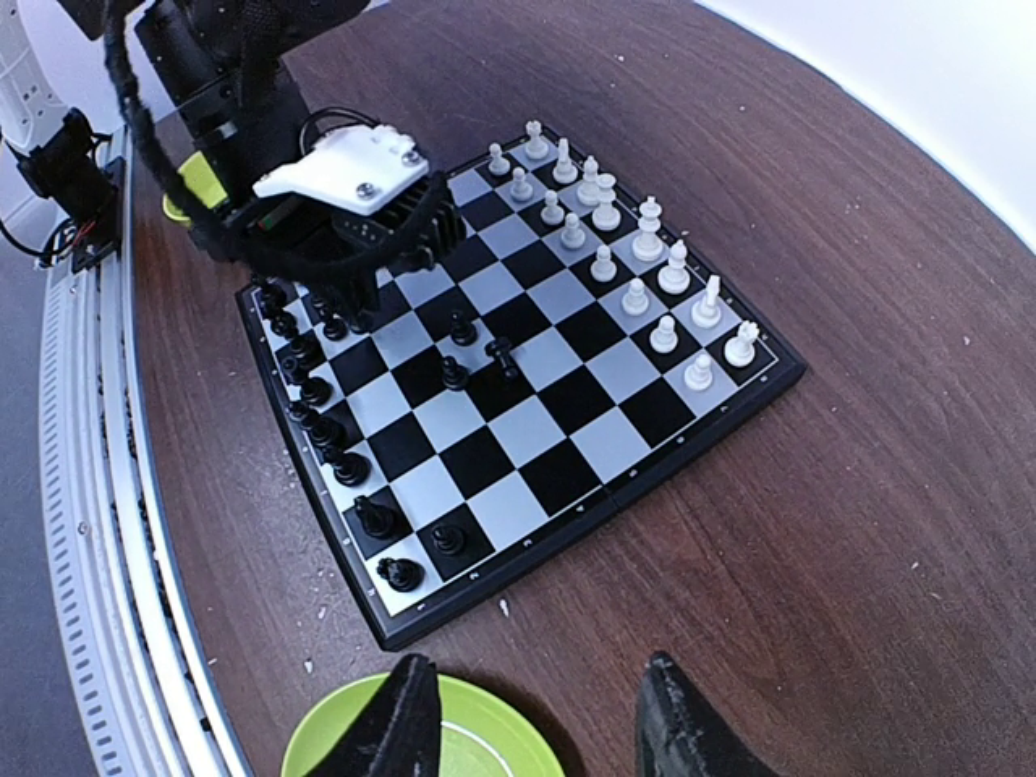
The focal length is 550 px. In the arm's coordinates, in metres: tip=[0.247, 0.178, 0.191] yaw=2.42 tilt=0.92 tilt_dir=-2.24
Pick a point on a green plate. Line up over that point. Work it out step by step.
Green plate: pixel (488, 740)
Spot straight below the gripper: (563, 670)
Gap right in the picture ≈ -0.038 m
Gap up in the picture ≈ -0.037 m
Picture right, in the arm's axes = (cos(yaw), sin(yaw)) = (cos(2.42), sin(2.42)) = (-0.751, 0.661)
Picture up, in the arm's axes = (-sin(yaw), cos(yaw)) = (-0.661, -0.751)
Move = gap right × picture right + gap up × picture up = -0.038 × (-0.751, 0.661) + (-0.037) × (-0.661, -0.751) = (0.053, 0.003) m
Target = tip + move = (0.247, 0.178) + (0.053, 0.003) = (0.300, 0.181) m
Length of the move = √(0.053² + 0.003²) = 0.053 m
Already lined up (within 0.02 m)? 0.053 ≥ 0.02, so no
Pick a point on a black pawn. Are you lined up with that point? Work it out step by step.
Black pawn: pixel (405, 575)
Spot straight below the gripper: (563, 670)
Gap right in the picture ≈ -0.078 m
Gap up in the picture ≈ 0.047 m
Picture right, in the arm's axes = (cos(yaw), sin(yaw)) = (cos(2.42), sin(2.42)) = (-0.751, 0.661)
Picture up, in the arm's axes = (-sin(yaw), cos(yaw)) = (-0.661, -0.751)
Move = gap right × picture right + gap up × picture up = -0.078 × (-0.751, 0.661) + 0.047 × (-0.661, -0.751) = (0.028, -0.087) m
Target = tip + move = (0.247, 0.178) + (0.028, -0.087) = (0.275, 0.091) m
Length of the move = √(0.028² + (-0.087)²) = 0.091 m
Lined up (within 0.02 m)? 0.091 ≥ 0.02, so no
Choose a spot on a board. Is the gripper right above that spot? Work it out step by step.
Board: pixel (523, 462)
Spot straight below the gripper: (563, 670)
Gap right in the picture ≈ -0.018 m
Gap up in the picture ≈ 0.108 m
Picture right, in the arm's axes = (cos(yaw), sin(yaw)) = (cos(2.42), sin(2.42)) = (-0.751, 0.661)
Picture up, in the arm's axes = (-sin(yaw), cos(yaw)) = (-0.661, -0.751)
Move = gap right × picture right + gap up × picture up = -0.018 × (-0.751, 0.661) + 0.108 × (-0.661, -0.751) = (-0.058, -0.093) m
Target = tip + move = (0.247, 0.178) + (-0.058, -0.093) = (0.189, 0.085) m
Length of the move = √((-0.058)² + (-0.093)²) = 0.110 m
Lined up (within 0.02 m)? 0.110 ≥ 0.02, so no
